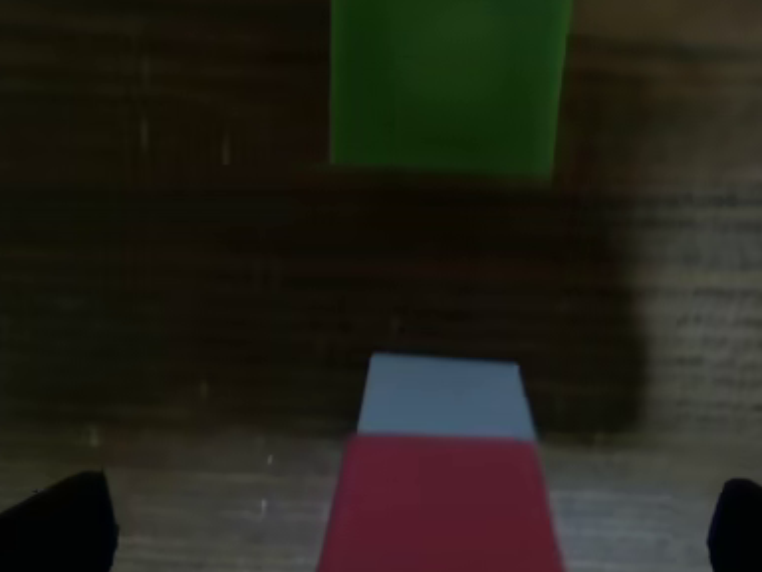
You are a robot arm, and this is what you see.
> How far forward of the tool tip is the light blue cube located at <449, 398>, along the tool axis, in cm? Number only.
1.1
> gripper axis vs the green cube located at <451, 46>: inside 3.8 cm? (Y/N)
N
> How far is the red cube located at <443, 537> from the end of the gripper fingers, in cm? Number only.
2.8
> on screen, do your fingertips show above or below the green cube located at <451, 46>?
below
